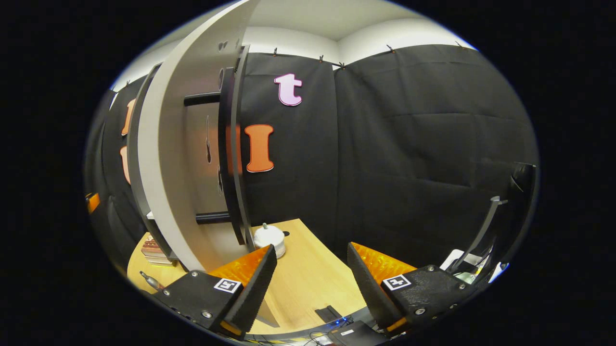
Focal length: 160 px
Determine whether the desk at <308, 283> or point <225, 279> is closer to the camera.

Going with point <225, 279>.

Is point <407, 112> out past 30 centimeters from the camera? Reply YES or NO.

YES

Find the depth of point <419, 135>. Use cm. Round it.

Maybe 53 centimeters.

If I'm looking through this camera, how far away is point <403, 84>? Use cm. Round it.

Somewhere near 54 centimeters.

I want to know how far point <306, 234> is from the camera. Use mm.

Its depth is about 728 millimeters.

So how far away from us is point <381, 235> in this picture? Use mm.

Depth: 733 millimeters.

